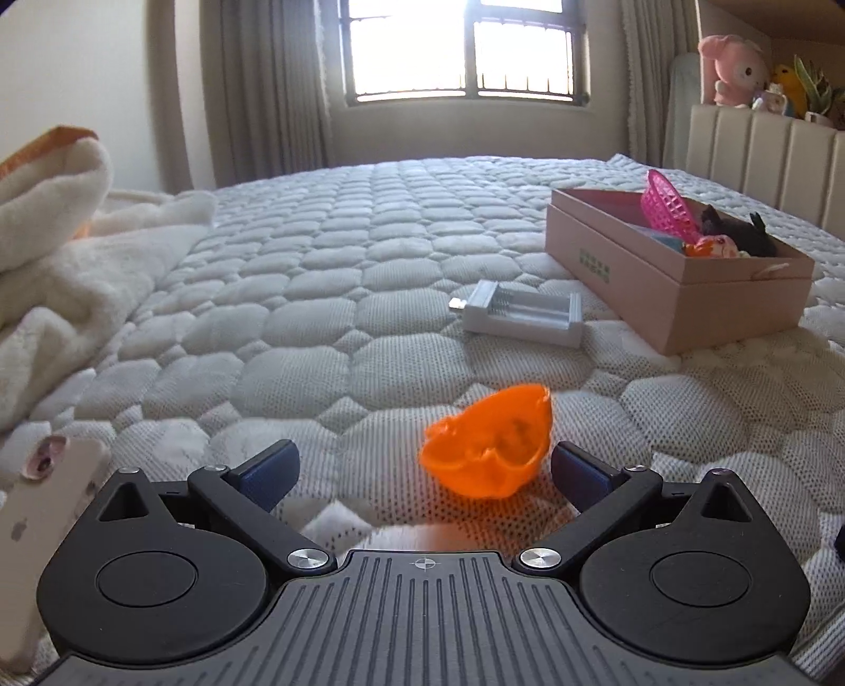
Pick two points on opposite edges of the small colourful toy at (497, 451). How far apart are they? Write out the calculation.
Actual span ~ 3.6 cm
Edges: (473, 403), (517, 490)
Span in pixels = sqrt((517 - 473)**2 + (490 - 403)**2) = 97 px
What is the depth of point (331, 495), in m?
0.15
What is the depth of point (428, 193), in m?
0.67
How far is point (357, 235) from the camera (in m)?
0.47
